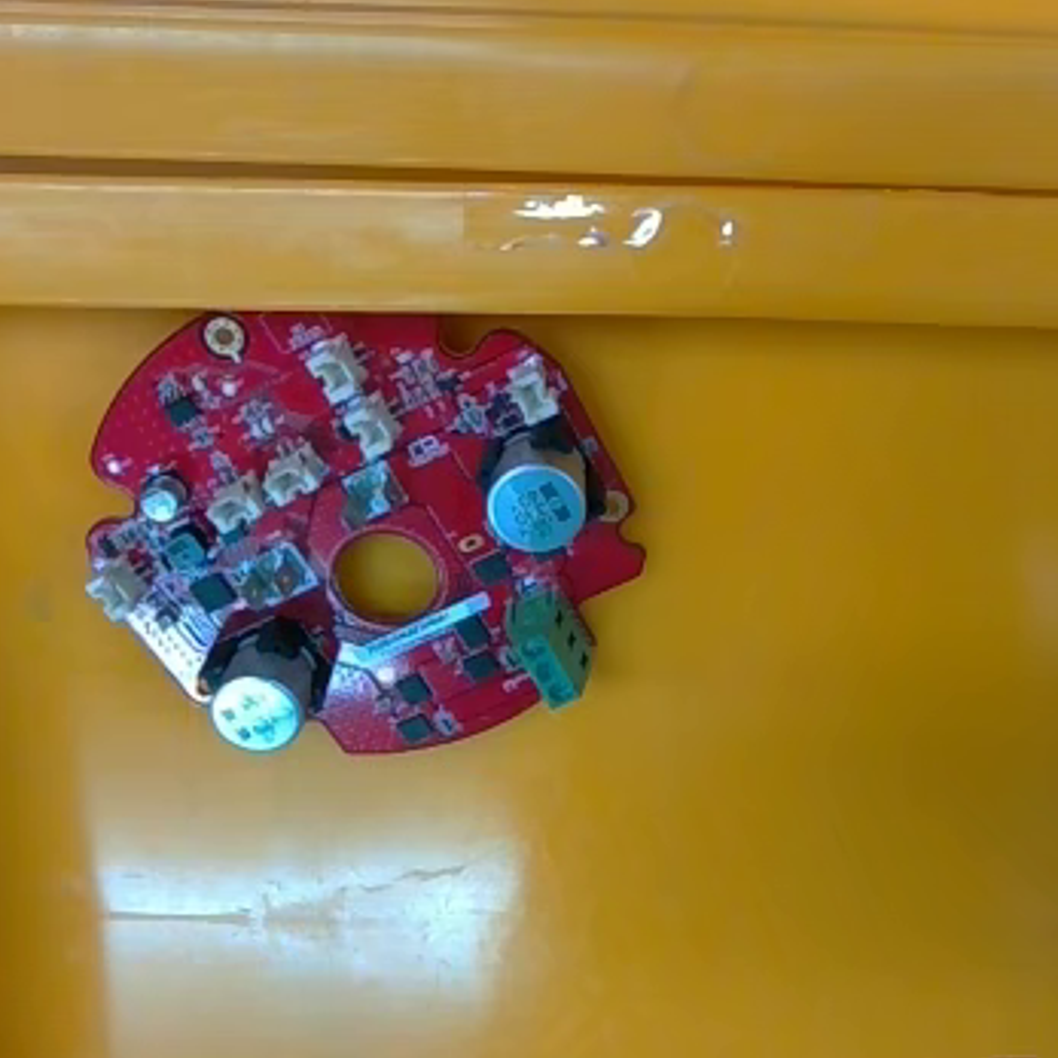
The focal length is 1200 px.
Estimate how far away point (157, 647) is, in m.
0.217
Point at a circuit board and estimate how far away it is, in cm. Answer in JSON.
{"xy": [245, 474], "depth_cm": 20.3}
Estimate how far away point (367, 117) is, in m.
0.134
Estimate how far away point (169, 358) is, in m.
0.195
